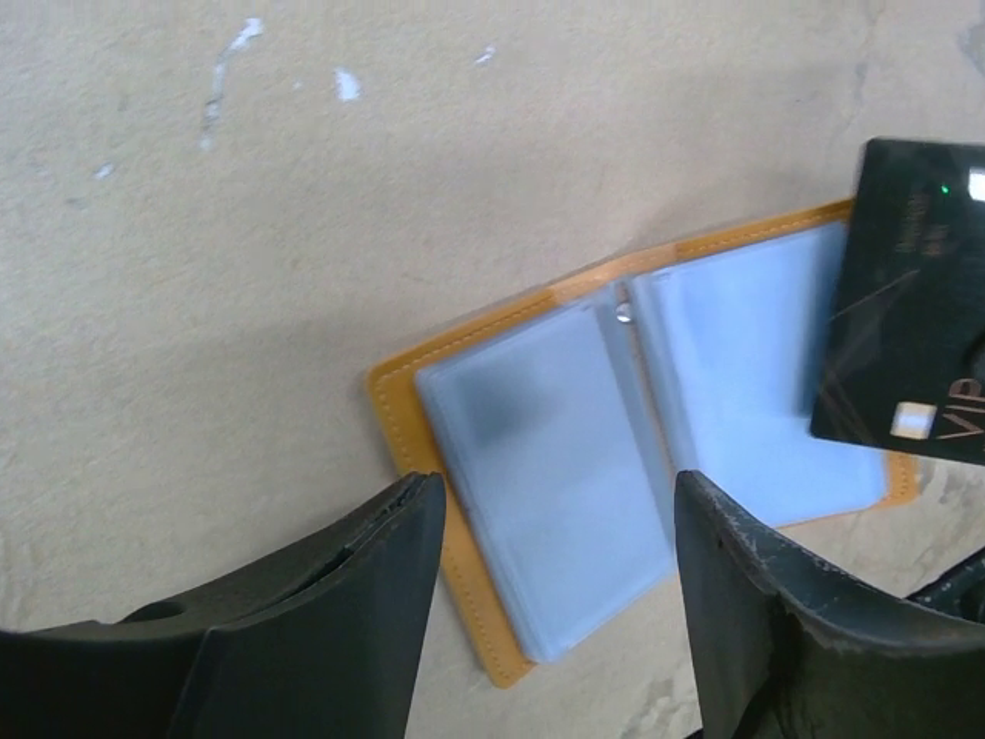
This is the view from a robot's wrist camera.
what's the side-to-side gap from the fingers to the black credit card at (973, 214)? Right by 10 cm.
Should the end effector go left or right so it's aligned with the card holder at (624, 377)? Right.
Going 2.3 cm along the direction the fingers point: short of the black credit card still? Yes.
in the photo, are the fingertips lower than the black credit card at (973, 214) Yes.
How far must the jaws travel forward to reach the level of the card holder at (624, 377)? 5 cm.
